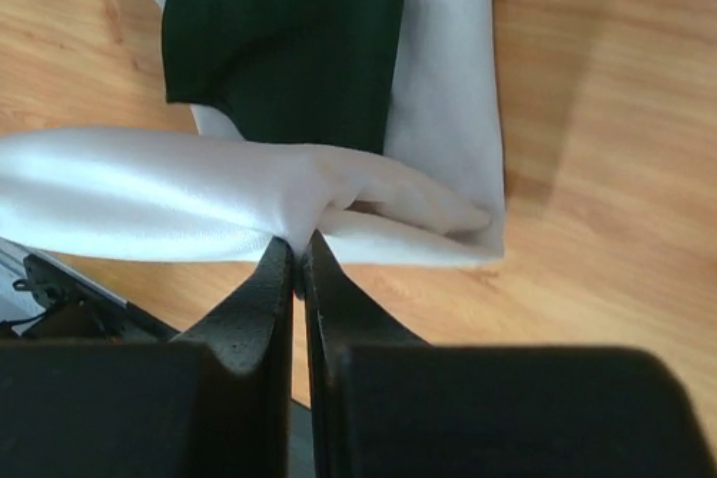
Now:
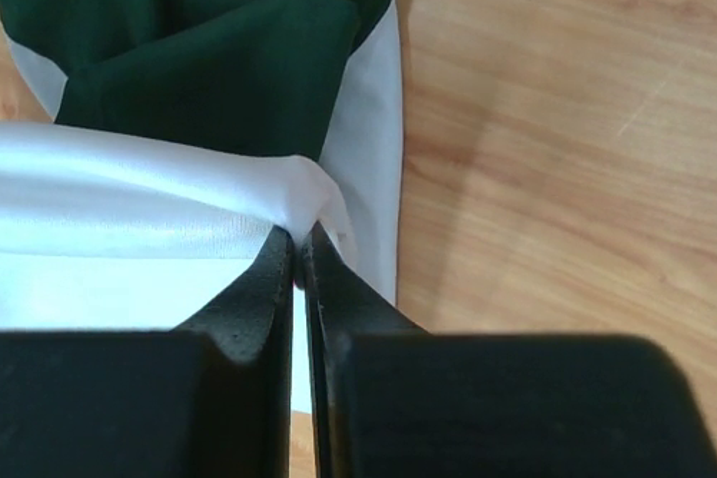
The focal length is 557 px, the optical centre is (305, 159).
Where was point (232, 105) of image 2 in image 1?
out of view
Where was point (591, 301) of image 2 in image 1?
[680, 100]
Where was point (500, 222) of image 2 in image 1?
[578, 33]
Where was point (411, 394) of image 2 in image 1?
on the gripper
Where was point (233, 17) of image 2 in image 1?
out of view
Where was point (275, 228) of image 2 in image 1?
moved
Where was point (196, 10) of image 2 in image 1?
out of view
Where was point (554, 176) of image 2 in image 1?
out of view
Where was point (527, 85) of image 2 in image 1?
out of view
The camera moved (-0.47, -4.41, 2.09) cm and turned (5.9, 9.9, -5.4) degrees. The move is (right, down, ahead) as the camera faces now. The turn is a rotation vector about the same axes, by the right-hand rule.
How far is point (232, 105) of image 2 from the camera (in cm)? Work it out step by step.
Same point in image 1: out of view, so can't triangulate
Depth by eye ≈ 23.1 cm
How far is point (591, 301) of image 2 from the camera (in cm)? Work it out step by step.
Same point in image 1: (680, 100)
Lens distortion: small
Corrected for the turn = (680, 100) rotated by (-5.9, -9.9, 5.4) degrees = (554, 188)
Disparity in y = 188 - 301 = -113 px
Pixels from centre = 188 - 159 = 29 px
Depth = (focal length · move down - pixels from centre · move ahead) / disparity = (557 · (-4.41) - 29 · 2.09) / (-113) = (-2456.37 - 60.61) / (-113) = -2516.98 / (-113) = 22.3 cm
